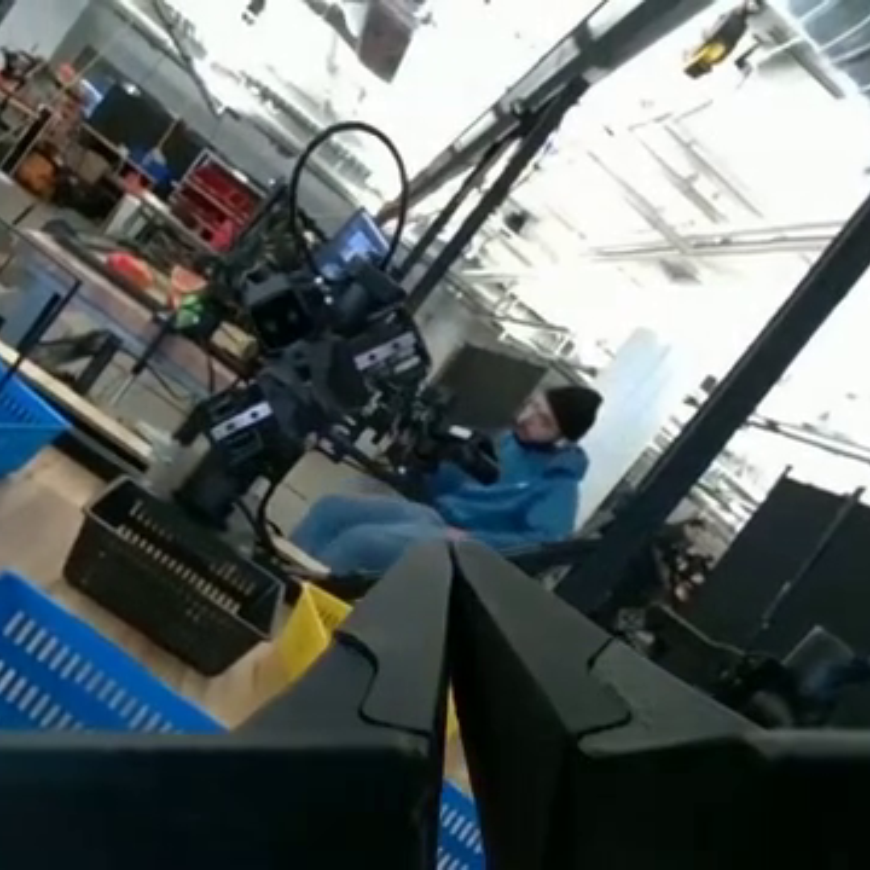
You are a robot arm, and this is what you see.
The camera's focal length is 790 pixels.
The shelf yellow basket at (296, 636) stays put; if you carried the black basket at (160, 571) there, would you move it right or left across the image?
right
Is the black basket at (160, 571) too wide to fit in the gripper, which opens to 70mm? Answer yes or no.
yes
